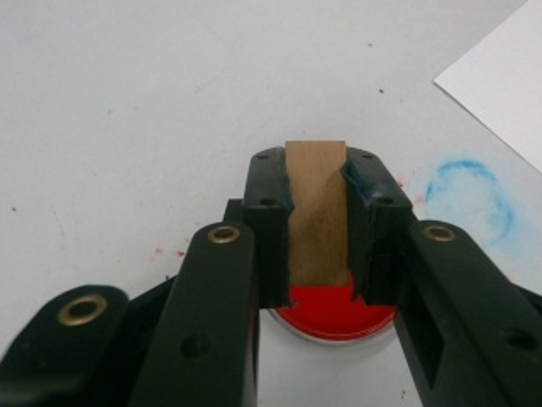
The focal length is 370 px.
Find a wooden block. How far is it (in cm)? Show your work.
Position in the image: (314, 156)
Opposite edges: (316, 141), (318, 283)
Apparent size = sqrt((318 - 316)^2 + (283 - 141)^2) = 142 px
Real size ≈ 3.9 cm
Depth = focal length * real size / apparent size = 370 * 3.9 / 142 = 10.2 cm
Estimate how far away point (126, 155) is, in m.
0.211
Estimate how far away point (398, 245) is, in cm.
8.3
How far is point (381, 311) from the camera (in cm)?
16.5
